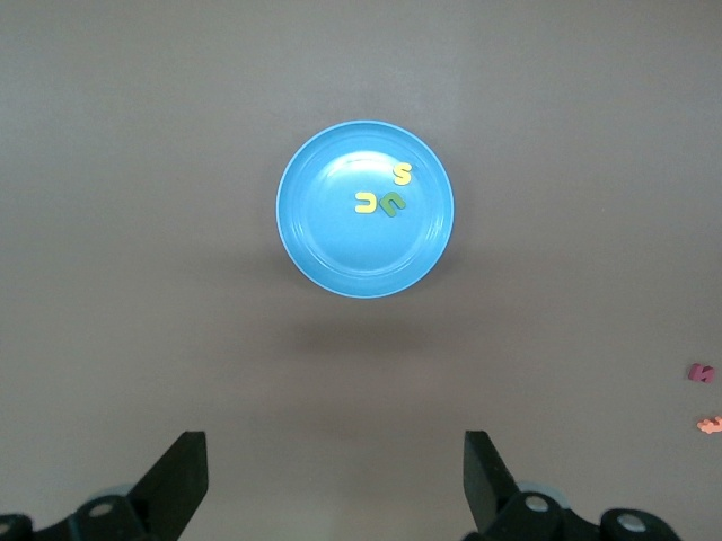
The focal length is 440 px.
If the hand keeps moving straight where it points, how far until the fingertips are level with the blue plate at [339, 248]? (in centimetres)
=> 35.5 centimetres
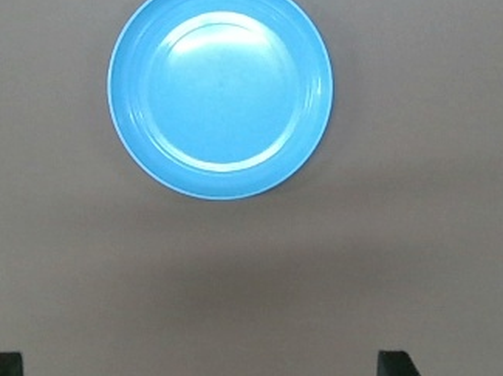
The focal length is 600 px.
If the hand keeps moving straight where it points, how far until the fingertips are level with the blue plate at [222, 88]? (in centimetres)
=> 38.6 centimetres
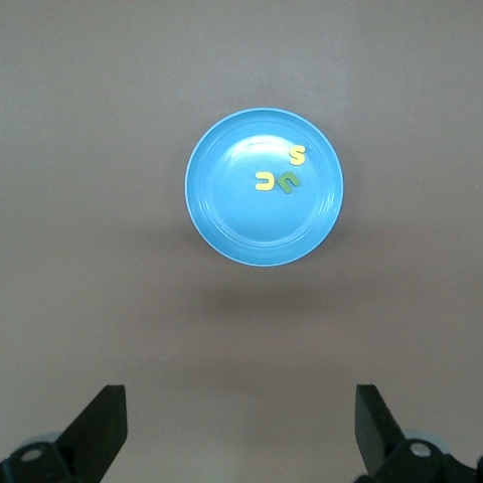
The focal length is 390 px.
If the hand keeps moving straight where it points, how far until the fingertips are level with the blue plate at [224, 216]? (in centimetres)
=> 35.4 centimetres
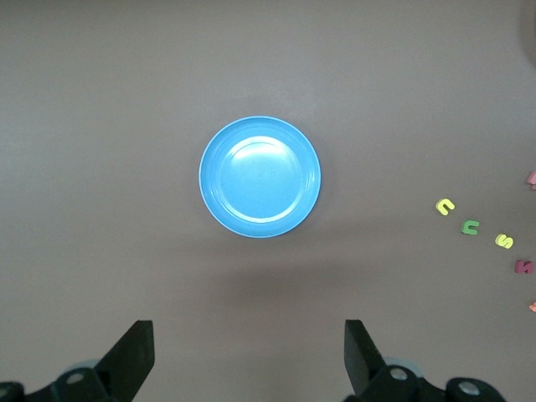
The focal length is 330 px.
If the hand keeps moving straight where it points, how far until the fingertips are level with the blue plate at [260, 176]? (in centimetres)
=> 38.6 centimetres
